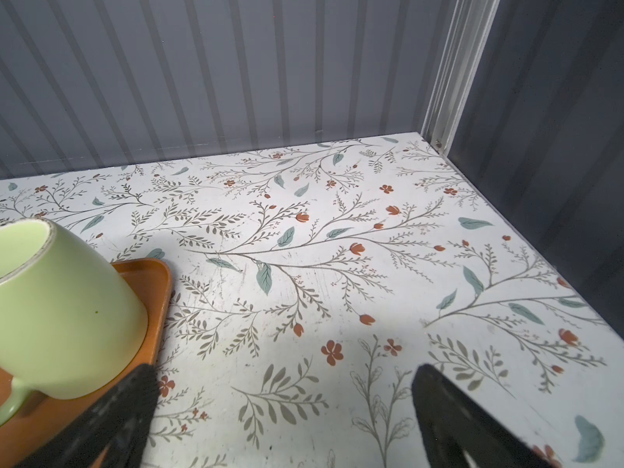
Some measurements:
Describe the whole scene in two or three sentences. A pale green mug sits on an orange-brown tray at the left of a white surface printed with leafy branches and small reddish flowers. Dark grey panels, the back one striped, enclose the surface behind and to the right. Two dark, blurry gripper fingers reach in from the bottom edge.
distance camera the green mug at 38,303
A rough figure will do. By my estimate, the green mug at 38,303 is 0.13 metres from the camera.
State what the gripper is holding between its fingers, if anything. The gripper isn't holding anything between its fingers.
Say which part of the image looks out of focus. The dark gripper fingers
